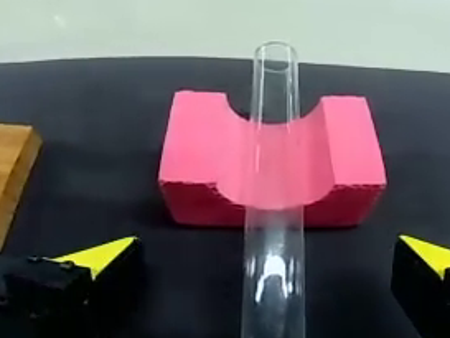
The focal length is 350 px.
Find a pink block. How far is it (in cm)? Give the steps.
Pixel: (330, 173)
Edge pixels: (163, 157), (383, 165)
Span in the image = √((383 − 163)² + (165 − 157)²) = 220 px
True span ≈ 7.9 cm
Depth = focal length × true span / span in the image = 350 × 7.9 / 220 = 12.6 cm
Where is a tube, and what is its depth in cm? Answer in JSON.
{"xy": [272, 284], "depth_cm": 10.2}
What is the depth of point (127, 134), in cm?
16.8
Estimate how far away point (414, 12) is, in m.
1.974
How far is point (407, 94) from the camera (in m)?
0.208
